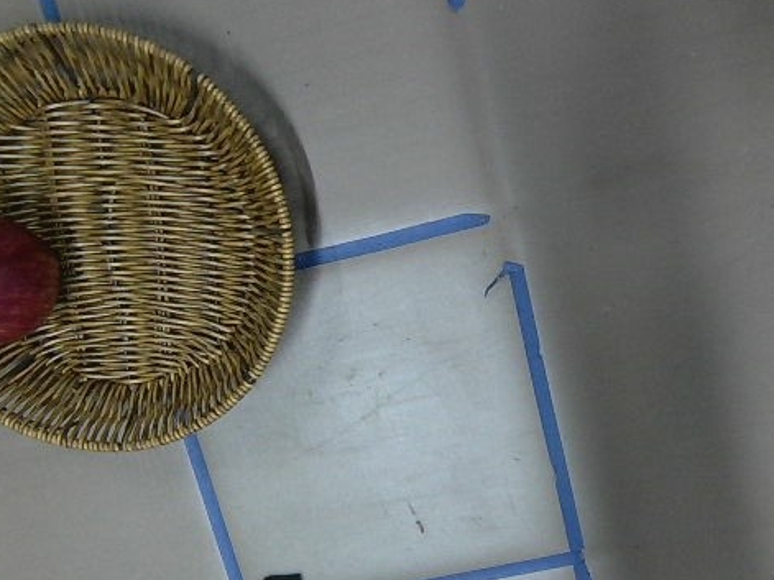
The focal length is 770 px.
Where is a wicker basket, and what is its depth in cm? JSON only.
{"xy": [78, 132], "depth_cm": 45.7}
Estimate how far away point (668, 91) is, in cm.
44.4
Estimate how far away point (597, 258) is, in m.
0.470
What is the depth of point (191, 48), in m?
0.448
